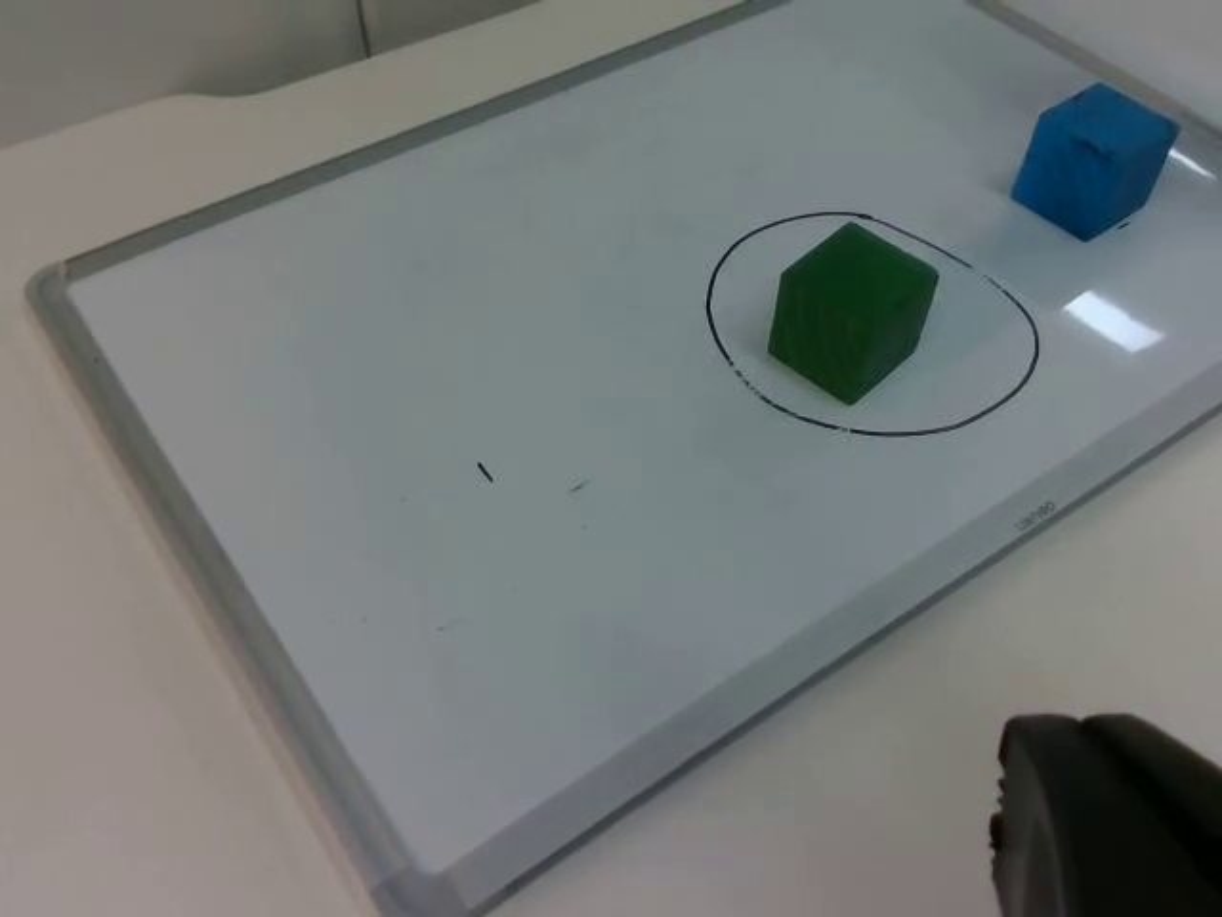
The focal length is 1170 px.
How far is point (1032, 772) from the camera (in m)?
0.107
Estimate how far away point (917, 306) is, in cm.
50.1
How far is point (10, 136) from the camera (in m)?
0.651
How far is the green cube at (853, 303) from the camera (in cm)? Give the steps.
Physical size ≈ 6.6 cm
Opposite edges: (806, 377), (891, 245)
Size in pixels = √((891 - 806)² + (377 - 245)²) = 157 px
Depth = focal length × physical size / size in pixels = 1170 × 6.6 / 157 = 49.2 cm
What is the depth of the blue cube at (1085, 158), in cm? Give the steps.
Physical size ≈ 7.0 cm
Opposite edges: (1034, 131), (1150, 193)
Size in pixels = √((1150 - 1034)² + (193 - 131)²) = 132 px
Depth = focal length × physical size / size in pixels = 1170 × 7.0 / 132 = 62.0 cm
